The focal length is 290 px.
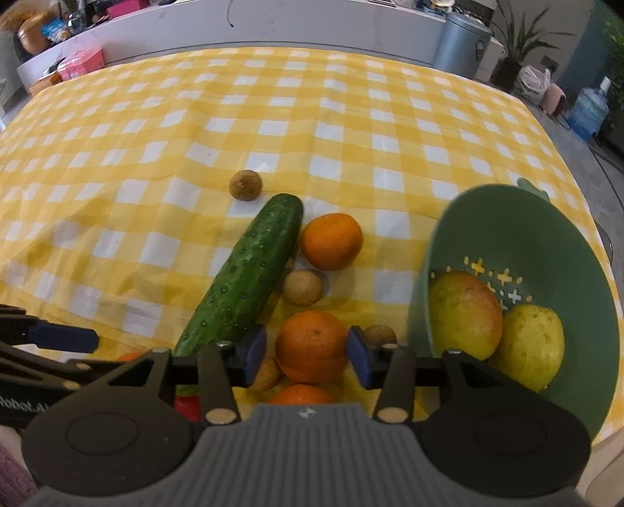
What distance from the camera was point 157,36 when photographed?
1.15 metres

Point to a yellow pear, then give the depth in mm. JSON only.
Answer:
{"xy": [532, 345], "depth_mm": 145}

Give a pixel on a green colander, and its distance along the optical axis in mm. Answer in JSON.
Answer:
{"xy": [518, 218], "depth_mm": 187}

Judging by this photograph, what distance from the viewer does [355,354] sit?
119 mm

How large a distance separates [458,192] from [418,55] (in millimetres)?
1527

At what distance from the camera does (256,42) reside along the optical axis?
4.133ft

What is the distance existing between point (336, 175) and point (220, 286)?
0.15 metres

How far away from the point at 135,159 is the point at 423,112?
362 mm

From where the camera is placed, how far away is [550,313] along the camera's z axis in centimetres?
15.3

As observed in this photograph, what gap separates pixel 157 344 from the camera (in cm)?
18.5

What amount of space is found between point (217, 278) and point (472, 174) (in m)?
0.29

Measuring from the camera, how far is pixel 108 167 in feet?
0.86

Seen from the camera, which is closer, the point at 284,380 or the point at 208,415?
the point at 208,415

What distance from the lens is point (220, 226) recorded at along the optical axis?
0.763 ft

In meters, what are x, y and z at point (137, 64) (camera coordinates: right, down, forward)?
(-0.320, -0.373, 0.386)

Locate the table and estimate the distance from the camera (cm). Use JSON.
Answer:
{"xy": [273, 101], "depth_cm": 31.9}

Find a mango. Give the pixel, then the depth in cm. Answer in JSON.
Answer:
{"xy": [463, 314], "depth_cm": 15.3}

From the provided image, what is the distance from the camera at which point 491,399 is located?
0.189ft

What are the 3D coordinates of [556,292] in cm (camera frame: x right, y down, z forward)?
(22.2, 2.7, 19.0)

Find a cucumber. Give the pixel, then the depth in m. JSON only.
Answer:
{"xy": [243, 277], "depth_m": 0.177}

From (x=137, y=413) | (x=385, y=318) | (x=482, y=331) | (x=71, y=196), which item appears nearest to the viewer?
(x=137, y=413)
